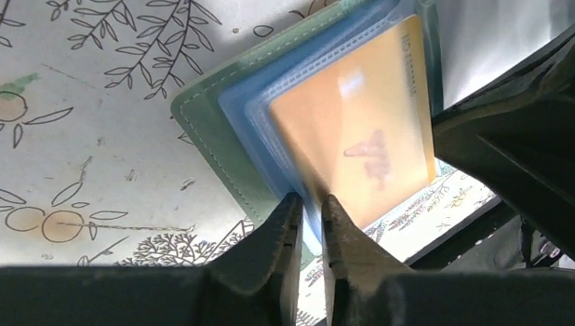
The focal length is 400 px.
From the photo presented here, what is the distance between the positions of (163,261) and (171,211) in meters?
0.02

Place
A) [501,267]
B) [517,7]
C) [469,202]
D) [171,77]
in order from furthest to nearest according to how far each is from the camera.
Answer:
[501,267]
[469,202]
[517,7]
[171,77]

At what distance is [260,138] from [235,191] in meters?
0.03

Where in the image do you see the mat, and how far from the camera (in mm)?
(60, 62), 103 mm

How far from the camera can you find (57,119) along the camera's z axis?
0.11m

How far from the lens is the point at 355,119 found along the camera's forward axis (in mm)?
133

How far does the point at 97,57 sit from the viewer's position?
0.11 metres

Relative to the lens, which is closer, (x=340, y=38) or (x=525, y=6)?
(x=340, y=38)

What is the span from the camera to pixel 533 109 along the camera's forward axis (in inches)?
4.21

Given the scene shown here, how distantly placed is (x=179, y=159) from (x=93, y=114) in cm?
2.9

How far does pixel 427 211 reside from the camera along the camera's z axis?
20.6cm

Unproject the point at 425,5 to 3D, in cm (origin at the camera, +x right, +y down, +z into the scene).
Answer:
(4.5, -5.1, 12.5)

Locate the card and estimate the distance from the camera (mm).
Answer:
[353, 132], 135 mm

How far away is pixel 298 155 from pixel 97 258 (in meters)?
0.08

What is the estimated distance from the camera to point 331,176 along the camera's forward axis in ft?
0.47

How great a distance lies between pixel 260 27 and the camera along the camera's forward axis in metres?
0.12

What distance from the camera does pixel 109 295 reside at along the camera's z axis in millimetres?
34

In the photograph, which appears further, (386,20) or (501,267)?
(501,267)

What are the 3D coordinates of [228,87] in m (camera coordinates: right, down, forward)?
(-0.017, -0.023, 0.120)
